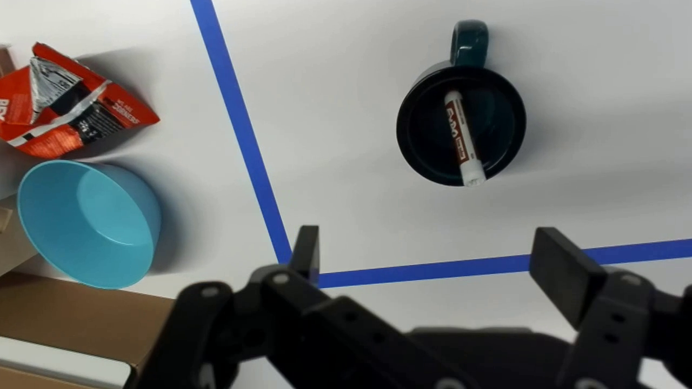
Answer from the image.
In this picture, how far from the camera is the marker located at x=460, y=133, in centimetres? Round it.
34 centimetres or so.
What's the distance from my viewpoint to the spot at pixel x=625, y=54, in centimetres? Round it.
It's roughly 36 centimetres from the lens.
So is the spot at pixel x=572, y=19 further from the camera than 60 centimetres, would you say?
no
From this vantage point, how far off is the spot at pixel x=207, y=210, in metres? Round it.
I'd say 0.52 metres.
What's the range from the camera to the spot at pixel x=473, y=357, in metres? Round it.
The camera is 0.09 metres from the spot at pixel x=473, y=357.
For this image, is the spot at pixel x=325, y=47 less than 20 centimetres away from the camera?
no
